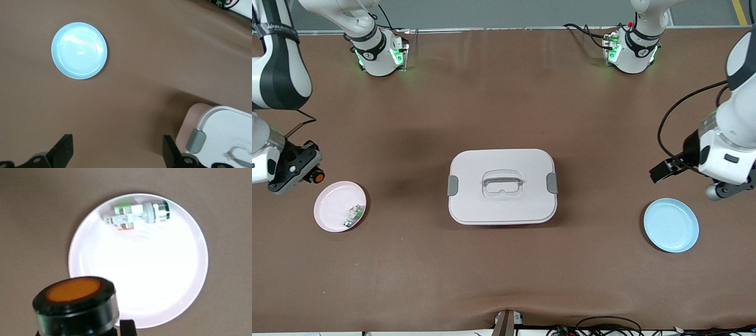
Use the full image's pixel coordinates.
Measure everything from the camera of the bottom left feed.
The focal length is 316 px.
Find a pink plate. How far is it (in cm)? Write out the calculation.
Pixel: (173, 286)
Opposite edges: (90, 212), (195, 299)
Apparent size = √((195 − 90)² + (299 − 212)²) = 136 px
Physical size ≈ 18.5 cm
Distance from the camera = focal length × physical size ÷ apparent size = 316 × 18.5 ÷ 136 = 43.0 cm
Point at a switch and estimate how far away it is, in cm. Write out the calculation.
Pixel: (75, 311)
Opposite edges: (38, 320), (116, 298)
Apparent size = √((116 − 38)² + (320 − 298)²) = 81 px
Physical size ≈ 3.2 cm
Distance from the camera = focal length × physical size ÷ apparent size = 316 × 3.2 ÷ 81 = 12.5 cm
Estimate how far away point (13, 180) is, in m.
0.412
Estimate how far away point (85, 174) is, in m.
0.414
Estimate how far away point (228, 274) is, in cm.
43.9
